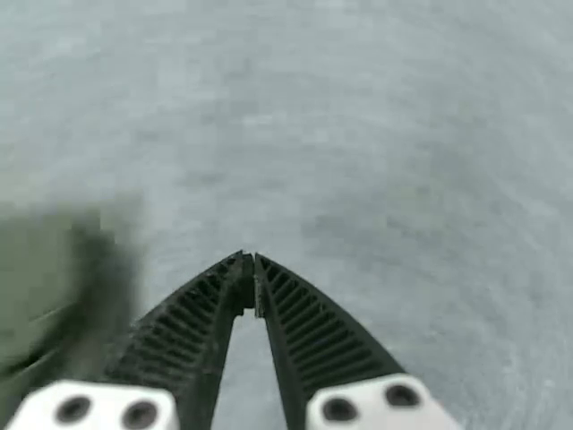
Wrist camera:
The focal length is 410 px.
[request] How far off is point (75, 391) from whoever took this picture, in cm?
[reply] It's roughly 7.5 cm from the lens.
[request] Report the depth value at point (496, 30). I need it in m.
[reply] 0.238 m from the camera.
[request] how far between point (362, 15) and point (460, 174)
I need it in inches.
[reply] Close to 4.0 in.
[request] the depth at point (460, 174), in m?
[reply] Roughly 0.229 m.
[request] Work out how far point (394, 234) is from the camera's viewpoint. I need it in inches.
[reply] Its depth is about 8.7 in.
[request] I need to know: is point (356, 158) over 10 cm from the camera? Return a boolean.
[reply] true
